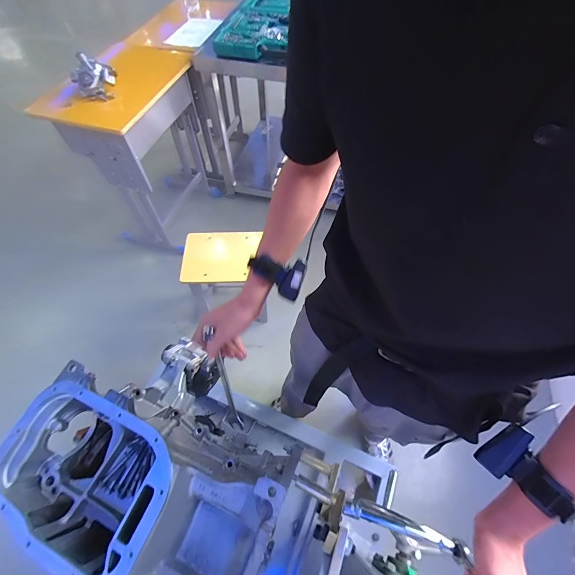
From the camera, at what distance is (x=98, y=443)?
1.835 feet

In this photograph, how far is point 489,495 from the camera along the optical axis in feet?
3.416

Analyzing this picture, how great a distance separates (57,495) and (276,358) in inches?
35.35

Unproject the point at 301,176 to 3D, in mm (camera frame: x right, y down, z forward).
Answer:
(21, -167, 457)

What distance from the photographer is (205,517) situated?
478 millimetres

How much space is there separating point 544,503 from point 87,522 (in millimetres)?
636

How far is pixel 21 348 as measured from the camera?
157.3cm

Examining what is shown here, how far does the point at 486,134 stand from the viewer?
0.280 metres

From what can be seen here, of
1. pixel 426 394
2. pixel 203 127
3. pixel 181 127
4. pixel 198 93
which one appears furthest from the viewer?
pixel 203 127

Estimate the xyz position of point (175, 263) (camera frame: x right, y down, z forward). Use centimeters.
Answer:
(-58.0, -12.4, 157.9)

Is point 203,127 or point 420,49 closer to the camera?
point 420,49

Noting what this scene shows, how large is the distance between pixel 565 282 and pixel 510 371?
9.3 centimetres

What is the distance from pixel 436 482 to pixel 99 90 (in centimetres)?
186.0

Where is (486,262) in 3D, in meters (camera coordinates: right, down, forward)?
(0.184, -0.023, 0.280)

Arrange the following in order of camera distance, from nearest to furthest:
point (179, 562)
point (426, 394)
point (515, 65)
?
point (515, 65)
point (426, 394)
point (179, 562)

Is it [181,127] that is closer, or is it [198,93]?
[198,93]

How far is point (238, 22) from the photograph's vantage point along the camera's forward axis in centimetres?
121.7

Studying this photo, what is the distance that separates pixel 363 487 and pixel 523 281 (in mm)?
1130

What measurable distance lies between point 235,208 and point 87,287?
0.932 metres

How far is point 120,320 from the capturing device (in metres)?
1.512

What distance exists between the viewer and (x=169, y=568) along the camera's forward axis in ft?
1.437

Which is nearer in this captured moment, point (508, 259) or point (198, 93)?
point (508, 259)

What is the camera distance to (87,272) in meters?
1.638
